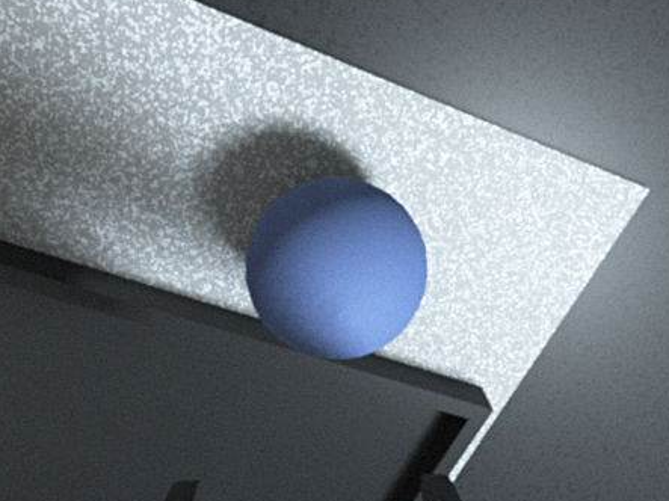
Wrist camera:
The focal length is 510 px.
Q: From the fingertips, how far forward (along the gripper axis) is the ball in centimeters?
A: 1.9
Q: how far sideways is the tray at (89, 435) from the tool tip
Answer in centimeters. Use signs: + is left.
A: +9.5
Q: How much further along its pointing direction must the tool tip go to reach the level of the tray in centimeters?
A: 7.0
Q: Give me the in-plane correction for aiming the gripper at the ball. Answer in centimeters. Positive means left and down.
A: -0.7, -5.6
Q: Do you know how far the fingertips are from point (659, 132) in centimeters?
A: 16.6
